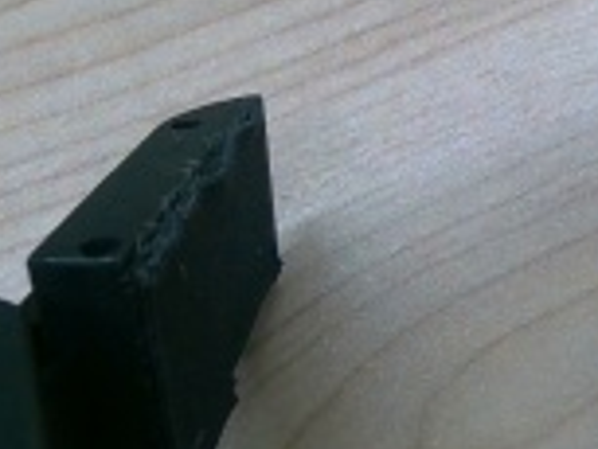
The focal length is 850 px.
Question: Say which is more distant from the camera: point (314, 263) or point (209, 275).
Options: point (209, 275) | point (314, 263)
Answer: point (314, 263)

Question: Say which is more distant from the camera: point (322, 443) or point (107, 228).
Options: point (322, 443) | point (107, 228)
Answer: point (322, 443)

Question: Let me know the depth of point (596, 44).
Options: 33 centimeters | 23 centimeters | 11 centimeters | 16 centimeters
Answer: 11 centimeters

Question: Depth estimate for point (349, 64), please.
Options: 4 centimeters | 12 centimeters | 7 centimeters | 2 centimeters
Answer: 12 centimeters

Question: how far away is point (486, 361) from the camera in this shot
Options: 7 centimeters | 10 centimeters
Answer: 10 centimeters

